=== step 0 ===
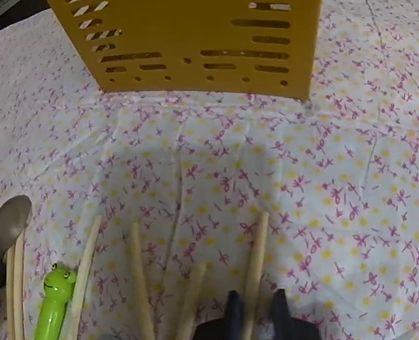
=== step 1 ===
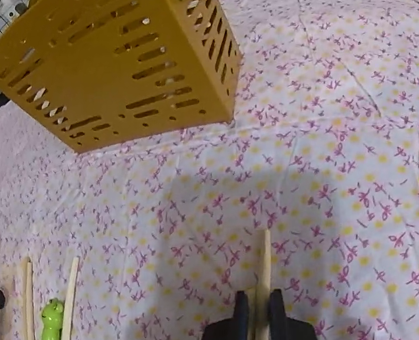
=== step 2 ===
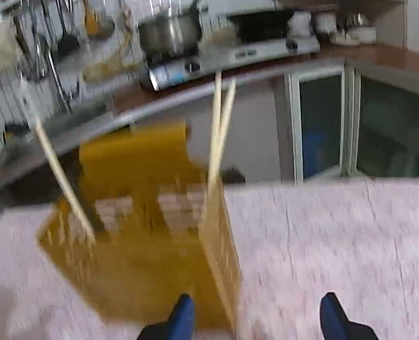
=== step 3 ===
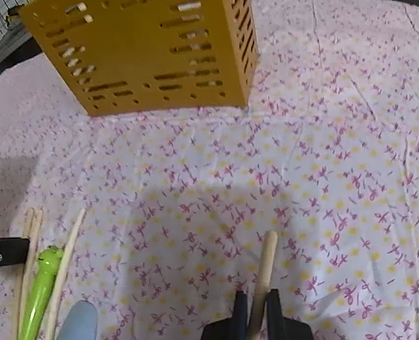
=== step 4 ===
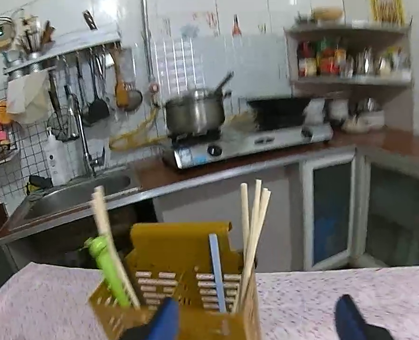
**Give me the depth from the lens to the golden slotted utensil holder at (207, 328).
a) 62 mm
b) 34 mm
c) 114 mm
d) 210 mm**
d) 210 mm

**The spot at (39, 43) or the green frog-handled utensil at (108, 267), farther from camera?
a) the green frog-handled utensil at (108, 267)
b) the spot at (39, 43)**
b) the spot at (39, 43)

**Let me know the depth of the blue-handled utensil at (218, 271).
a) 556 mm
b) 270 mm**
b) 270 mm

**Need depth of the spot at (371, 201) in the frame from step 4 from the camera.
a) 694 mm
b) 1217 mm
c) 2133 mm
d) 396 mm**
b) 1217 mm

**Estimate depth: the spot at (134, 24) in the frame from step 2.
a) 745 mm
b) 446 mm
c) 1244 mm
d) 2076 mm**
c) 1244 mm

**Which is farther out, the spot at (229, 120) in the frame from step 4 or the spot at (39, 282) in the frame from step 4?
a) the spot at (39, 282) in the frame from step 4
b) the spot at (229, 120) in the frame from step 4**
b) the spot at (229, 120) in the frame from step 4

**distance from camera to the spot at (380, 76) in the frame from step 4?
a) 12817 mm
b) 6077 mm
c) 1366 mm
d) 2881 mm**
c) 1366 mm

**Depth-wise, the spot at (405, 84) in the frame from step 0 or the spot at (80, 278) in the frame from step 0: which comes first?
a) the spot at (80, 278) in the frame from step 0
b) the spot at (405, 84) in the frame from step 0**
a) the spot at (80, 278) in the frame from step 0

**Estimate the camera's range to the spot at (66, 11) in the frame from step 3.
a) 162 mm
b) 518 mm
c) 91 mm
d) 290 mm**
a) 162 mm

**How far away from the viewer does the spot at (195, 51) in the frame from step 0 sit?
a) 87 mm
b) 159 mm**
b) 159 mm

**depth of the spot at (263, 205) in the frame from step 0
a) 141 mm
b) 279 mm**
a) 141 mm

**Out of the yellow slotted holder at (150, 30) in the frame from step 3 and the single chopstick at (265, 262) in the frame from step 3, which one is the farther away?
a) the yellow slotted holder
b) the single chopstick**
a) the yellow slotted holder

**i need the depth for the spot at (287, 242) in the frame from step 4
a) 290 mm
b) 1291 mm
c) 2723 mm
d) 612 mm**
b) 1291 mm

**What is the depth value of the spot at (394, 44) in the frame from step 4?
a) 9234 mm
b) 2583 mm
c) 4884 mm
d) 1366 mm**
d) 1366 mm

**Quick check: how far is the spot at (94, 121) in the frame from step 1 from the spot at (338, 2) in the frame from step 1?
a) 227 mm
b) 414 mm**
a) 227 mm

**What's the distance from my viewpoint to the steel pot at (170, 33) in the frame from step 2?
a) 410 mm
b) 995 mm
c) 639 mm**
b) 995 mm

